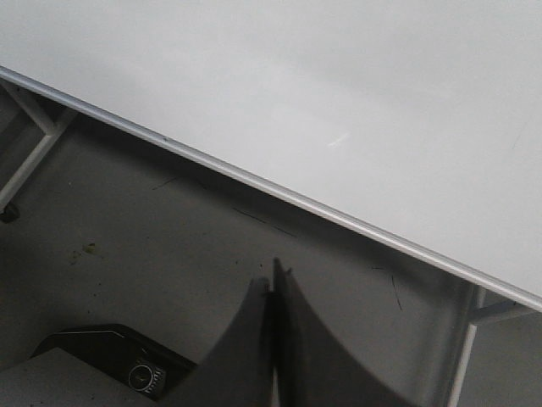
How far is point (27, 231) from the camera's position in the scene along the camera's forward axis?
1205mm

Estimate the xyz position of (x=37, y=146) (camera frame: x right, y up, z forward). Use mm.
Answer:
(-687, 142, 1252)

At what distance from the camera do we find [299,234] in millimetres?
1196

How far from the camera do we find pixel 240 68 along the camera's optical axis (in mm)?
432

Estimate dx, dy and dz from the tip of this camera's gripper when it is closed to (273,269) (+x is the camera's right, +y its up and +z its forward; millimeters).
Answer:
(10, -177, 1044)

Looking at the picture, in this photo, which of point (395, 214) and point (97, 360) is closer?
point (395, 214)

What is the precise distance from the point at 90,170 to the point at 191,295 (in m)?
0.506

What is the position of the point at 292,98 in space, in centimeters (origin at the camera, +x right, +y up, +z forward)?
(2.5, 9.8, 43.0)

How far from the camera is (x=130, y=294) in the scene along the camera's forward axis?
1130 millimetres

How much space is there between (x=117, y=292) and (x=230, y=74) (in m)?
0.876

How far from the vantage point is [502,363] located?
3.369 ft

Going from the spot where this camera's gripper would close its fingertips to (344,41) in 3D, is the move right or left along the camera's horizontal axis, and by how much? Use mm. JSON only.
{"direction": "right", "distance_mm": 65}

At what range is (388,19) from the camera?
354 mm

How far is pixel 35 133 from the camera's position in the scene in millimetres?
1266

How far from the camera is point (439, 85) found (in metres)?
0.369

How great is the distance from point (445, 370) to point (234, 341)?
1.158m

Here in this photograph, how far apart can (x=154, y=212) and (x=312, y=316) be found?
118.8 centimetres

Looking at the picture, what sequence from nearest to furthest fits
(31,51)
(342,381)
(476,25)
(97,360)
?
(342,381) < (476,25) < (31,51) < (97,360)

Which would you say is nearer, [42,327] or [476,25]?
[476,25]

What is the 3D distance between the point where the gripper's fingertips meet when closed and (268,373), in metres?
0.043

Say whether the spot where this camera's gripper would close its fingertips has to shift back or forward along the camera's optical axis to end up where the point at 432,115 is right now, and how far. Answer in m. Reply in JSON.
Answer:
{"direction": "forward", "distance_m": 0.270}

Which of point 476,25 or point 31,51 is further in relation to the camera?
point 31,51

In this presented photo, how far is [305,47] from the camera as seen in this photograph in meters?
0.395

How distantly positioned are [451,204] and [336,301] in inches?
29.47

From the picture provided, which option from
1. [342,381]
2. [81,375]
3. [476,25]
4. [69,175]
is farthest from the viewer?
[69,175]

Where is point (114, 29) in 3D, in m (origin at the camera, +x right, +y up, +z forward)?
(-0.169, 0.181, 0.462)

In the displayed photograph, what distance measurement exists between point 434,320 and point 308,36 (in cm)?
96.6
